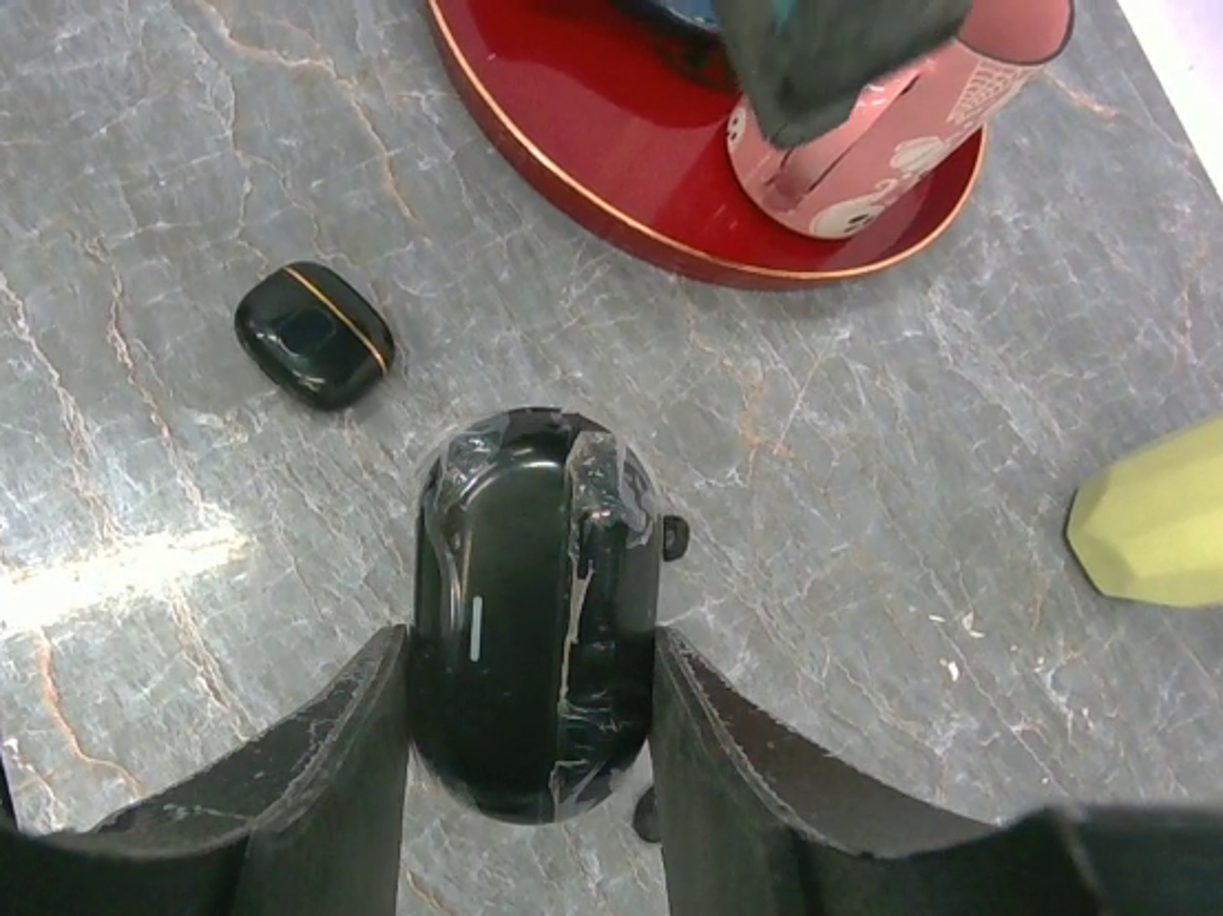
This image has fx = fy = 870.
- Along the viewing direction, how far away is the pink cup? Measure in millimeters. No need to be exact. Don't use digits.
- three hundred thirty-six millimetres
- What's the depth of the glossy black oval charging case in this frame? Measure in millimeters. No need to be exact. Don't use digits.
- one hundred twenty-nine millimetres
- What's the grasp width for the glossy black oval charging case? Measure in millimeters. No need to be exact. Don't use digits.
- thirty-eight millimetres
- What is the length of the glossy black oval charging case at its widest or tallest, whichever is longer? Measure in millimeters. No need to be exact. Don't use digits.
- sixty-five millimetres
